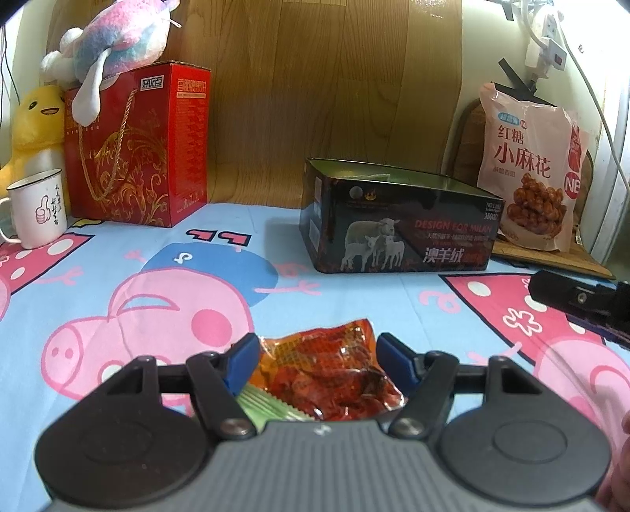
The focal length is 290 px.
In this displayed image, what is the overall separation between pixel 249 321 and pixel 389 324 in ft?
0.326

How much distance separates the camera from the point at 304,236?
1.018ft

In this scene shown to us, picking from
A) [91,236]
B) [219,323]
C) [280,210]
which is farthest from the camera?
[280,210]

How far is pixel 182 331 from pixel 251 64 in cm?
36.3

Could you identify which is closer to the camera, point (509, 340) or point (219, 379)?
point (219, 379)

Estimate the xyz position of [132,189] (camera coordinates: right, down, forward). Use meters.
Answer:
(-0.235, -0.100, 0.297)

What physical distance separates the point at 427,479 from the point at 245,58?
1.500 ft

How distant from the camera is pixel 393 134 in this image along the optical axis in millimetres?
389

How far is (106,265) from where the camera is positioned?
22.8cm

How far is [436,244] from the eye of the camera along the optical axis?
0.268m

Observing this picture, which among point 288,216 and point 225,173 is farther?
point 225,173

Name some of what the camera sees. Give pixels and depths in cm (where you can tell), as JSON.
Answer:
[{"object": "white mug", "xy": [36, 207]}, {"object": "red gift box", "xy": [138, 146], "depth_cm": 26.9}, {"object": "wooden board", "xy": [315, 91], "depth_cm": 35.3}, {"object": "yellow duck toy", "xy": [37, 126]}, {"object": "small red-orange snack packet", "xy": [331, 374], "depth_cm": 15.0}, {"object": "open dark tin box", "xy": [394, 225], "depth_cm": 24.8}]

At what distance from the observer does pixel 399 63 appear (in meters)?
0.324

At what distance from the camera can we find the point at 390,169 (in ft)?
1.107

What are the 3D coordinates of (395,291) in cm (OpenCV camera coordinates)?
(6.2, 1.8, 24.6)

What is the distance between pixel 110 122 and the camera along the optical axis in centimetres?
25.3

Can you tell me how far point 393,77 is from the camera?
0.336m

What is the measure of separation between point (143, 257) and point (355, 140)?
31.9 centimetres
